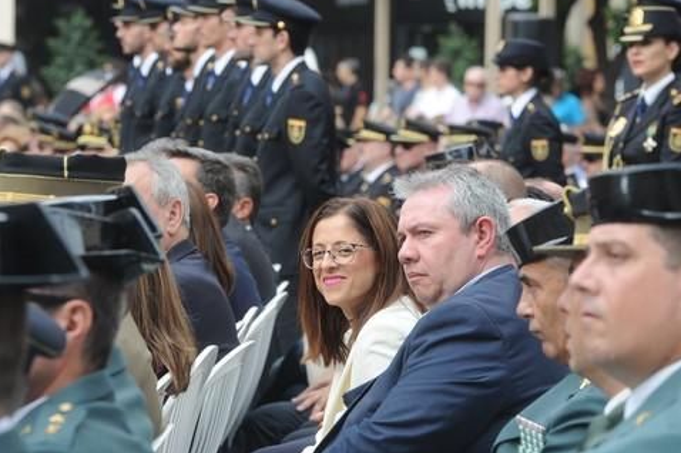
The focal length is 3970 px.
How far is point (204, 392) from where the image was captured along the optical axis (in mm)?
10665

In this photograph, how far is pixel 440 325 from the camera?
29.7 ft

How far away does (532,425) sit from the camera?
769 centimetres

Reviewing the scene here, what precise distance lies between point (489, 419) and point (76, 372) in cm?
262

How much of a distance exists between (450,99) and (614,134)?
802 inches

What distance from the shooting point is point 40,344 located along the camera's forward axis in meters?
5.86

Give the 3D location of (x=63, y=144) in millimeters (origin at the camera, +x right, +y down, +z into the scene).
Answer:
(-1820, -538, 26074)

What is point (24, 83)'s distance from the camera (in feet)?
145

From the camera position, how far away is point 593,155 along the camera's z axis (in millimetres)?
24865

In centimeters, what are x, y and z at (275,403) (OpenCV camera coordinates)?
(-24, 67, 1487)

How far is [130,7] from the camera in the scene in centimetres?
3036

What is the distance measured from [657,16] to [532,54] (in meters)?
4.71

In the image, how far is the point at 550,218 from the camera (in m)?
8.01

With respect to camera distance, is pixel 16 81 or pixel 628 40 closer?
pixel 628 40

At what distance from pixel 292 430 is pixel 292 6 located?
8960 millimetres

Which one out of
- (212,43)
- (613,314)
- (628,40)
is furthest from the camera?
(212,43)

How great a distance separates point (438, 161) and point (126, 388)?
8559 millimetres

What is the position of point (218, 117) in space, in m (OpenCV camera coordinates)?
(-0.75, -0.67, 24.49)

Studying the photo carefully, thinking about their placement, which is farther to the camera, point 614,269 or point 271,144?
point 271,144

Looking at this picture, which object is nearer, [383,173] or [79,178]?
[79,178]

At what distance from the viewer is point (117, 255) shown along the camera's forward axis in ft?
21.3

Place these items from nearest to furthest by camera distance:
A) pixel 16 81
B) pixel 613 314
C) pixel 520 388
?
pixel 613 314 < pixel 520 388 < pixel 16 81

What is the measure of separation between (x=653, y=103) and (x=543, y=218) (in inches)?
458
